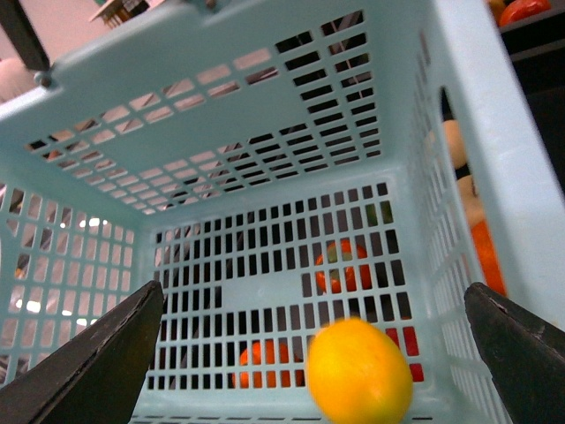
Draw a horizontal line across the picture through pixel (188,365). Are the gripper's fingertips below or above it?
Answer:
above
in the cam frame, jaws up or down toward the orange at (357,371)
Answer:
down
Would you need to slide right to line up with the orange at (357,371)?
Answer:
yes
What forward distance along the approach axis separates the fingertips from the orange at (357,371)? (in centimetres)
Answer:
7.3 centimeters
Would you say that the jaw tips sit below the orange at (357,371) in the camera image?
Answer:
no
